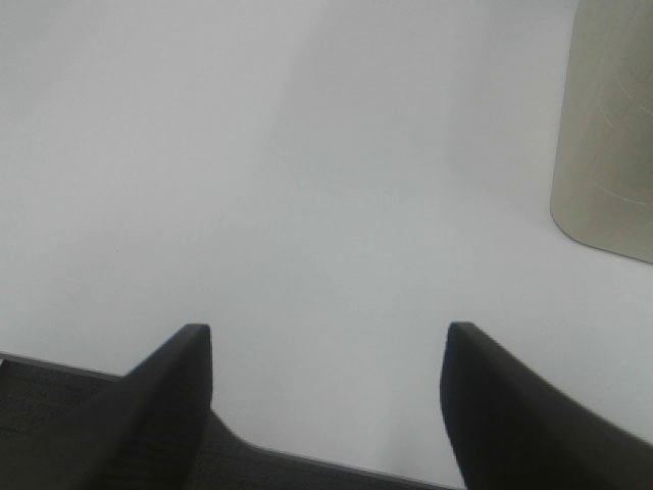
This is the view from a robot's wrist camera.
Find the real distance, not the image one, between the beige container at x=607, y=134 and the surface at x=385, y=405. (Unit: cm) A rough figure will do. 22 cm
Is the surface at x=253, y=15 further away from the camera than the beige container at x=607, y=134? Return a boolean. true
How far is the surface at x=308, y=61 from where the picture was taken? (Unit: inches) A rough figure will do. 20 in
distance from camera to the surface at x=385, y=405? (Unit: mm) 336 mm
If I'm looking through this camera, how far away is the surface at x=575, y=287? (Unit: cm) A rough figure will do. 39 cm
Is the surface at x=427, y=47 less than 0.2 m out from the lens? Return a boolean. false
